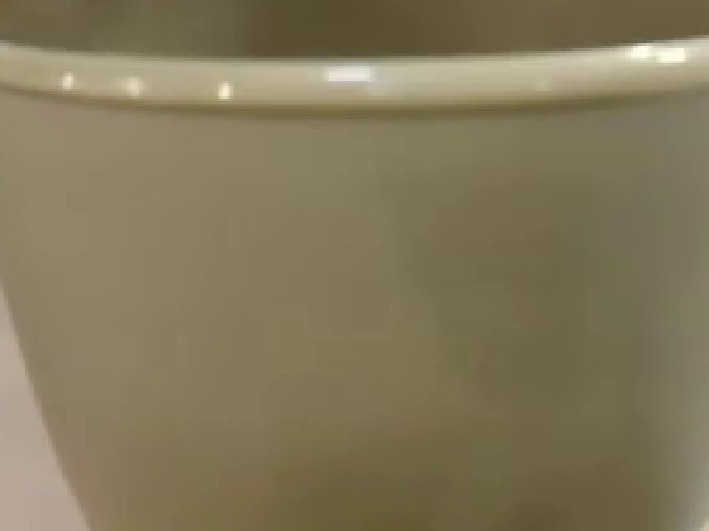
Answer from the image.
Guess how far pixel [92, 438] is from the lens. (in centimetres) 7.4 centimeters
Out of pixel [3, 517] and pixel [317, 522], which is closer in? pixel [317, 522]
quick q: pixel [690, 365] farther from cam than pixel [11, 443]? Answer yes or no. no
How far is pixel [560, 147] from where the picture was taken? (in centimetres) 5.3 centimeters
